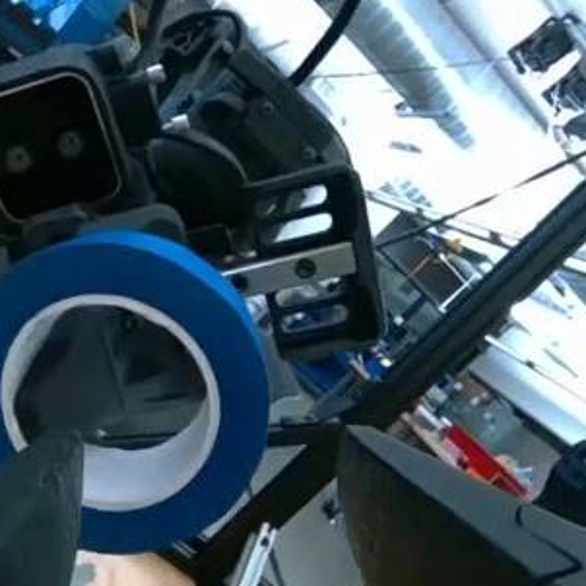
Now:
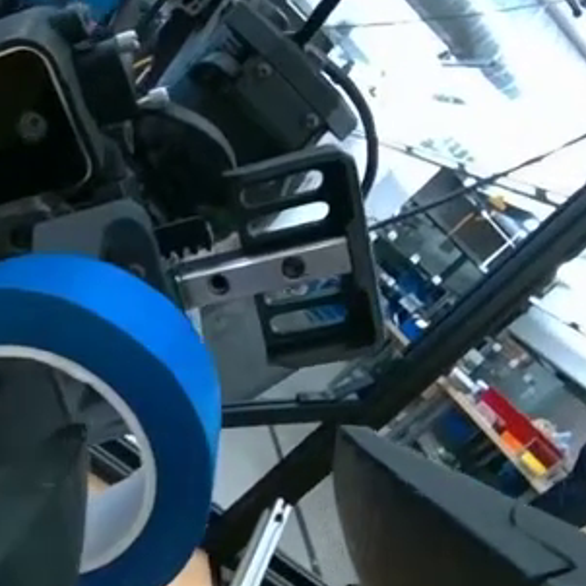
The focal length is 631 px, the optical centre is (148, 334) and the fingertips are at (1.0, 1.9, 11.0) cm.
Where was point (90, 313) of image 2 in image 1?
[172, 264]
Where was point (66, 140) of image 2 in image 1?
[100, 157]
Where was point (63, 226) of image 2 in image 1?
[107, 224]
